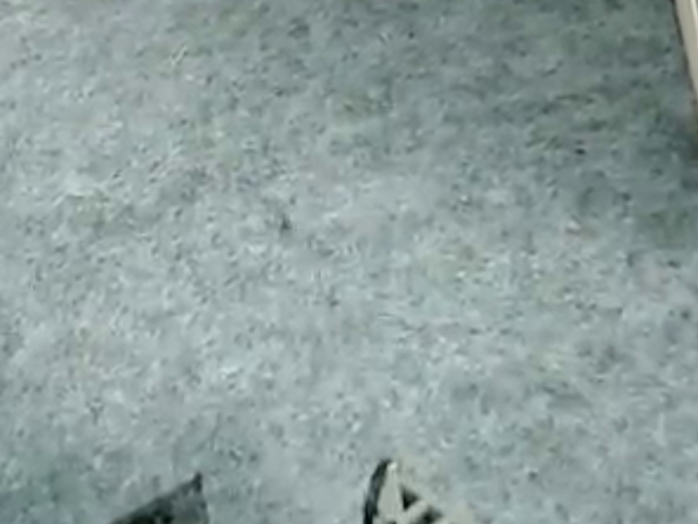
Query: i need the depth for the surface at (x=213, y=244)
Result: About 19.1 centimetres.
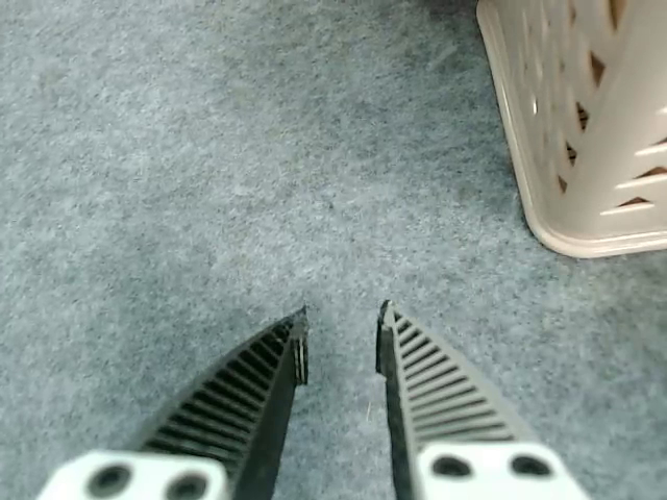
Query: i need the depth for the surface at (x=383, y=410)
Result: About 15.1 centimetres.
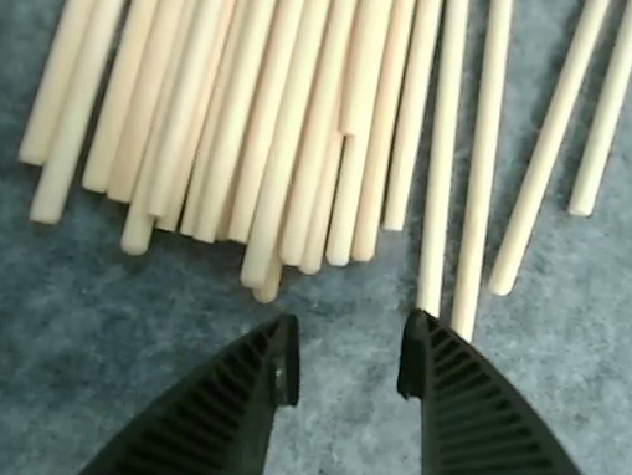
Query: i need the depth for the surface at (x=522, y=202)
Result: About 15.9 centimetres.
